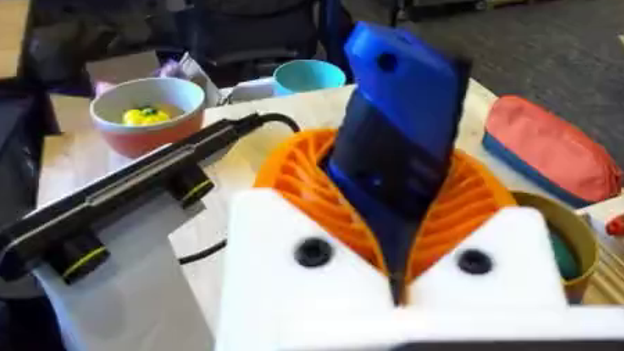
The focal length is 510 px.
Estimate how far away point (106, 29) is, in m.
2.194
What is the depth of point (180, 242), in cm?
61.4
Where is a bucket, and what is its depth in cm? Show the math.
Location: (301, 76)
Endpoints: (274, 80), (339, 69)
Size in the image = sqrt((339 - 274)^2 + (80 - 69)^2) = 66 px
Real size ≈ 14.6 cm
Depth = focal length * real size / size in the image = 510 * 14.6 / 66 = 112.8 cm
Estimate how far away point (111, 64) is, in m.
1.193
